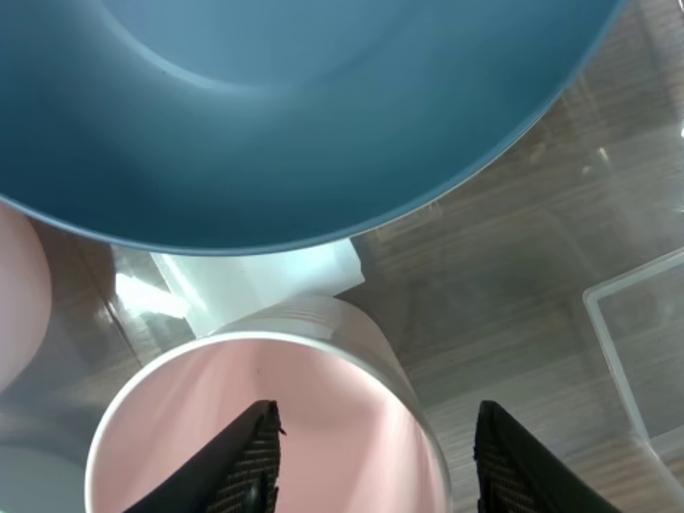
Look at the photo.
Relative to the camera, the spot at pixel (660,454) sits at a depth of 0.185 m.
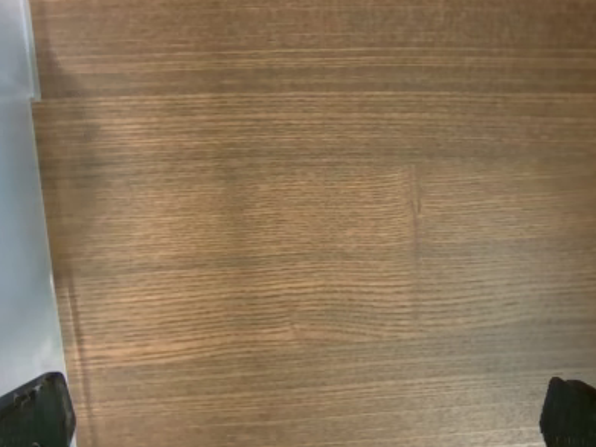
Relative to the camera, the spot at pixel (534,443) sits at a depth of 0.294 m.
